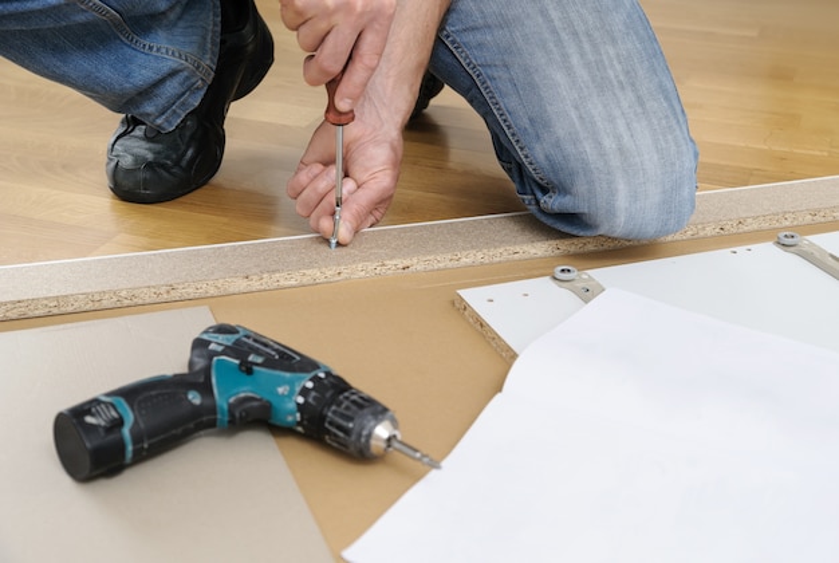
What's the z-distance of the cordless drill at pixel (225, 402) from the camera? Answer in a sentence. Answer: The cordless drill at pixel (225, 402) sits about 92.8 cm away.
